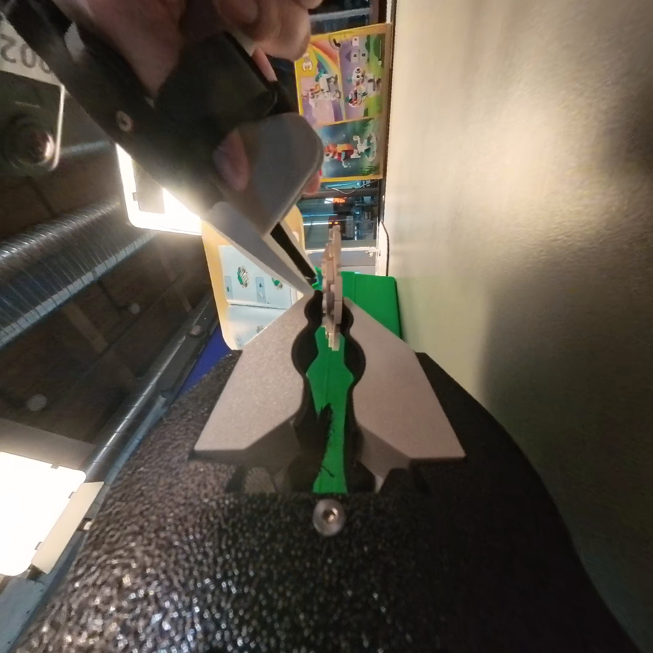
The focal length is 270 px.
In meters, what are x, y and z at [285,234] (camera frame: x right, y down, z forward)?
(-0.024, -0.055, 0.163)

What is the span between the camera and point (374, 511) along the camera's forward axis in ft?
0.17

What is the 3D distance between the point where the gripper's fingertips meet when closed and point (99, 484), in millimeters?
901

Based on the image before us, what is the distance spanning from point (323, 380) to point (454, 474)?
0.21 metres

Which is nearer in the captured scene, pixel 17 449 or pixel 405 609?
pixel 405 609

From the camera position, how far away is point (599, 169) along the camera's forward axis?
0.05 meters

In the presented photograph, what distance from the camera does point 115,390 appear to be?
2.78 metres

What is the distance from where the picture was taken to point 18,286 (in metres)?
1.57

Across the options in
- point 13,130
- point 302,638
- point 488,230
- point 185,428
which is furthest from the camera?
point 13,130

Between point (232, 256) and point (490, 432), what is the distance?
574 millimetres

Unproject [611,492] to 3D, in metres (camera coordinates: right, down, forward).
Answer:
(0.053, 0.031, 0.051)

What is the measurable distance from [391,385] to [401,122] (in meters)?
0.33

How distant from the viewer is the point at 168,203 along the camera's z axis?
1.662ft

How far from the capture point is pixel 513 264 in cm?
8.4

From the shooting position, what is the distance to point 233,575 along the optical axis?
4.3cm

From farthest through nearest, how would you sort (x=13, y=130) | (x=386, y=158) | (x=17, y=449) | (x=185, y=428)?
(x=17, y=449) → (x=386, y=158) → (x=13, y=130) → (x=185, y=428)

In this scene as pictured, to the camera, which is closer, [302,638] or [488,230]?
[302,638]

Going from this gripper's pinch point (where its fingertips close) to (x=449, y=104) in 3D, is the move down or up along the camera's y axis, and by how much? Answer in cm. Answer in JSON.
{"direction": "up", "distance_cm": 10.0}

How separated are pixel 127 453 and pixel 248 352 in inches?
114.63

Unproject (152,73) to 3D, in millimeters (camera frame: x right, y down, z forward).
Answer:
(-60, -86, 94)

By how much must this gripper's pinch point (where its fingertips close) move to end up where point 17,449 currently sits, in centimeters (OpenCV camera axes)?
(-76.1, 31.9, 52.2)

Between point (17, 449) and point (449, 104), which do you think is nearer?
point (449, 104)

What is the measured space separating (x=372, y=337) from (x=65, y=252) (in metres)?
2.52

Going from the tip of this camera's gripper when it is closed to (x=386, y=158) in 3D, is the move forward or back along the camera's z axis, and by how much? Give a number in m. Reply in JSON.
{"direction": "forward", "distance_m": 0.322}

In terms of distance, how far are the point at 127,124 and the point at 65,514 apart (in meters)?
0.96

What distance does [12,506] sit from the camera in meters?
0.63

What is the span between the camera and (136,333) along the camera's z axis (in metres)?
3.04
